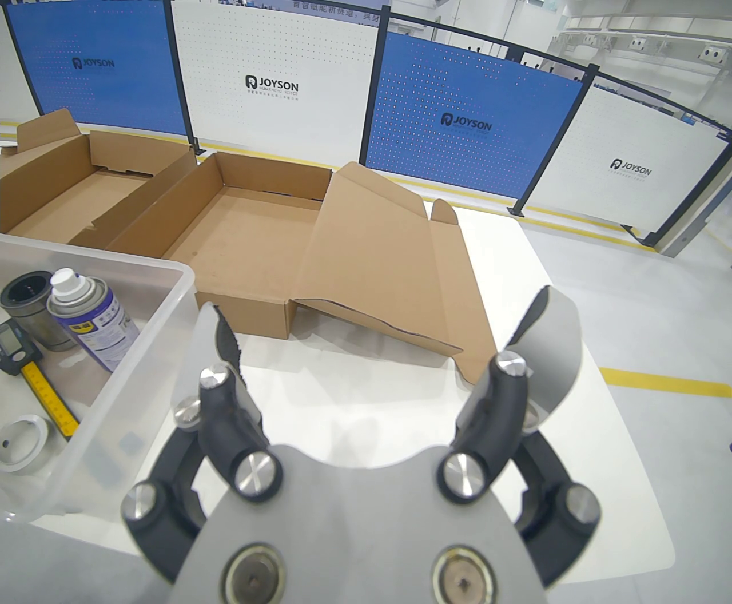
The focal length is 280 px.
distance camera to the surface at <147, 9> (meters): 1.655
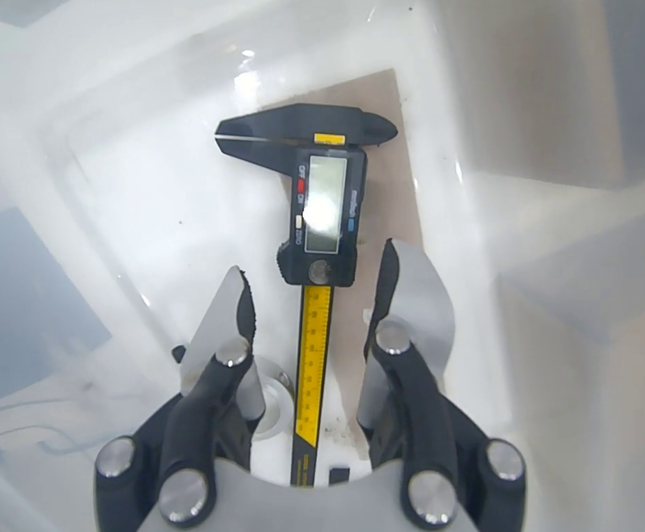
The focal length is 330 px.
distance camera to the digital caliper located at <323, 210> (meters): 0.126
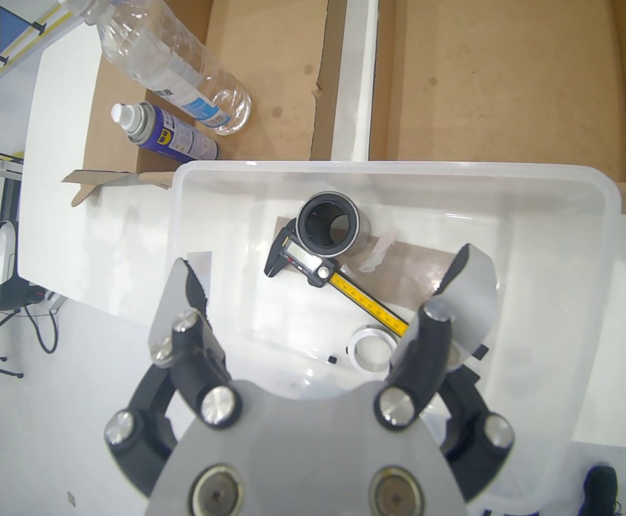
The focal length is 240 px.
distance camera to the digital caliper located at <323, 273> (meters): 0.237
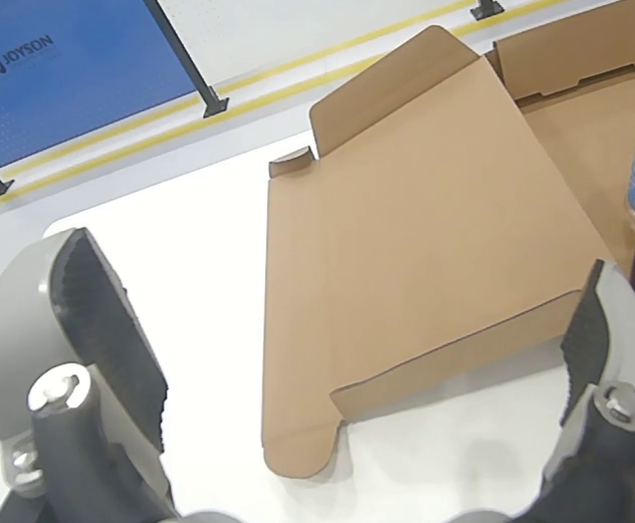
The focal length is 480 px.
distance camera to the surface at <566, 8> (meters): 2.015
